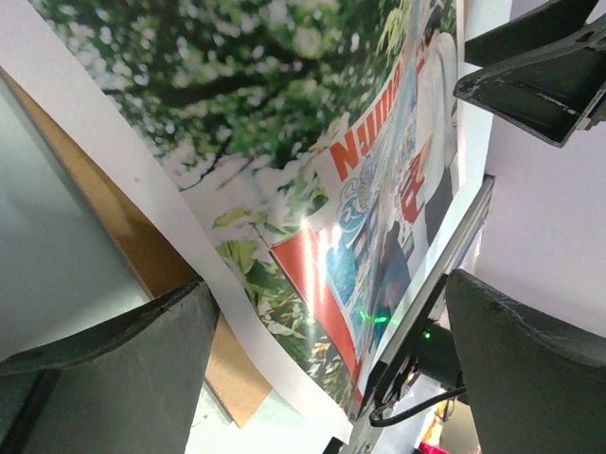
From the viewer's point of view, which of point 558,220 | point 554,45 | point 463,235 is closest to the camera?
point 554,45

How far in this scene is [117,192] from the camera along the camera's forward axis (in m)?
0.119

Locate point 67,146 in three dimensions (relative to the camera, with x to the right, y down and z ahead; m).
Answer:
(-0.058, -0.020, 0.105)

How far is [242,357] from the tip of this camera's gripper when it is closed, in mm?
77

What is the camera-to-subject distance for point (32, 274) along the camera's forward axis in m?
0.109

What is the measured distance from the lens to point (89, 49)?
97mm

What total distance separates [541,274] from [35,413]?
80.6 cm

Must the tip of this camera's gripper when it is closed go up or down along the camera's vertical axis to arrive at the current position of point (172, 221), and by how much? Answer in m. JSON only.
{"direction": "up", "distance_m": 0.021}

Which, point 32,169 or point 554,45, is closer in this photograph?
point 32,169

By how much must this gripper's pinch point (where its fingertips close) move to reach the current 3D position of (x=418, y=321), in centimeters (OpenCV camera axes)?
(12.7, 9.3, 32.8)

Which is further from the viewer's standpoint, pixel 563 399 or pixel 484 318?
pixel 484 318

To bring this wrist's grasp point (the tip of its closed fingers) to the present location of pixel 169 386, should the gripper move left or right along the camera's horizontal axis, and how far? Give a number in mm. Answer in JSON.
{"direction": "left", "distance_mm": 44}

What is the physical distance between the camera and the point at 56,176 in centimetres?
10.6

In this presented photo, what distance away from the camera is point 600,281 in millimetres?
646

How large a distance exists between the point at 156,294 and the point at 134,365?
0.055 meters

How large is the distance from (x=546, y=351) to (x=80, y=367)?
8.4 centimetres

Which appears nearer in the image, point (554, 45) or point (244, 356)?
point (244, 356)

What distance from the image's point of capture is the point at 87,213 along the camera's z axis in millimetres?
115

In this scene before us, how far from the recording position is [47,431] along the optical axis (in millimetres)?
64

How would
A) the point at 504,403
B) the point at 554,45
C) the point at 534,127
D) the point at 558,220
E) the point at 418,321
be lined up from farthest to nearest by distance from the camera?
the point at 558,220 > the point at 418,321 > the point at 534,127 > the point at 554,45 > the point at 504,403

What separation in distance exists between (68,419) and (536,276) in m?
0.804

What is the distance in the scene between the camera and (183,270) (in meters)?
0.148

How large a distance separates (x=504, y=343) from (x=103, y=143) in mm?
112

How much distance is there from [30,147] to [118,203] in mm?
27

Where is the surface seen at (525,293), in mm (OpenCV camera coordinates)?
(433, 130, 759)

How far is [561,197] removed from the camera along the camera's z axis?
59.7 cm

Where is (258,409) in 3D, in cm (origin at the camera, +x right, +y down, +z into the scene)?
(-2.5, 10.1, 22.8)
